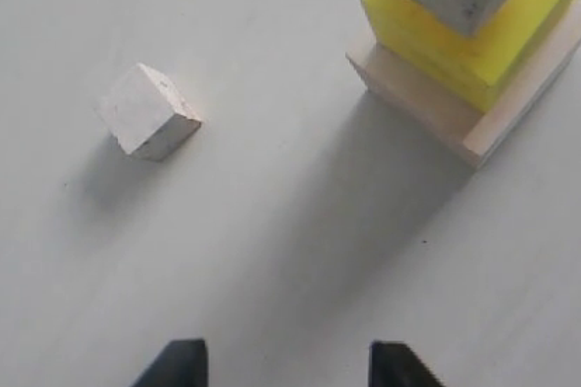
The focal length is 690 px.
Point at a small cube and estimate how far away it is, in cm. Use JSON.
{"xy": [148, 111], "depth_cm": 39.3}
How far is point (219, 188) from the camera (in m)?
0.424
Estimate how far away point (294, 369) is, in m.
0.409
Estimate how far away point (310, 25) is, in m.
0.411
